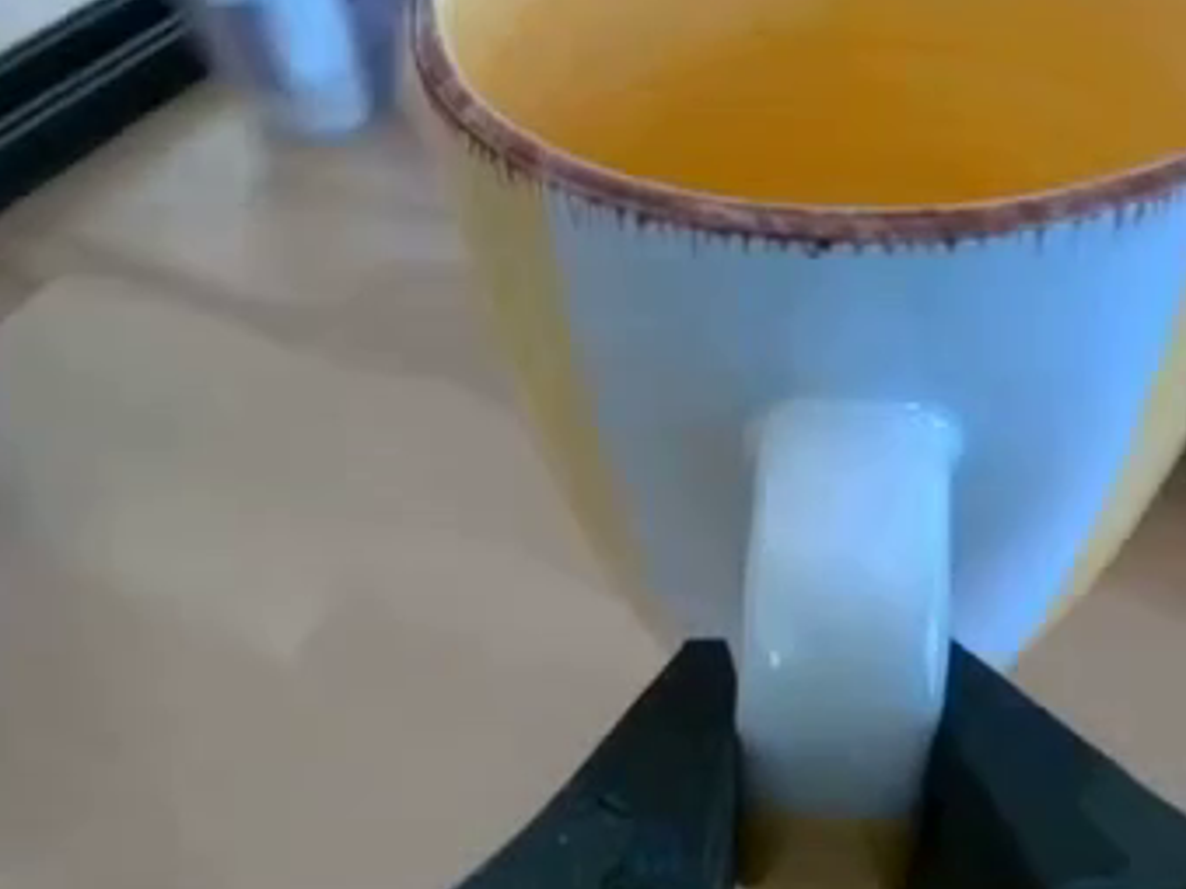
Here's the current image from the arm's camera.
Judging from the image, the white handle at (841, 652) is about 3.3 cm long.
